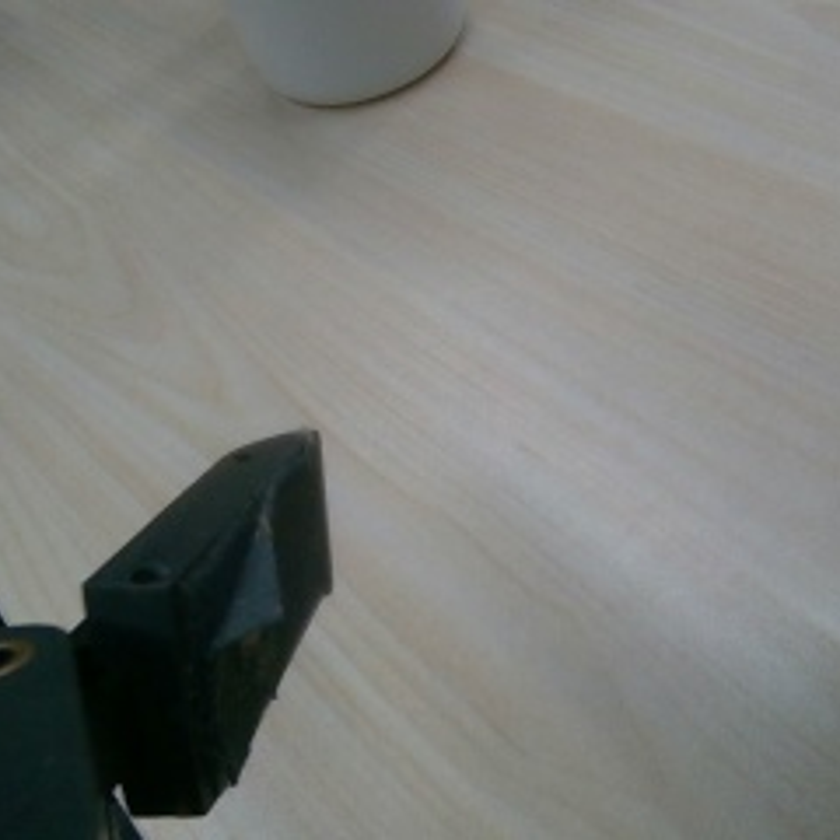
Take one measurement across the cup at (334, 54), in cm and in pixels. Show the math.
Real size: about 6.5 cm
Opposite edges: (246, 54), (449, 54)
Size in the image = 449 - 246 = 203 px
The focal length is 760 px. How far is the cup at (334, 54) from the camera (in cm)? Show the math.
Distance = focal length * real size / size in the image = 760 * 6.5 / 203 = 24.3 cm
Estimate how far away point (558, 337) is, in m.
0.172
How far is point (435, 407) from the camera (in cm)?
16.7
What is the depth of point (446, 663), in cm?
13.6
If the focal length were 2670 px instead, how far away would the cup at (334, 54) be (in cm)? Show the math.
Distance = focal length * real size / size in the image = 2670 * 6.5 / 203 = 85.5 cm
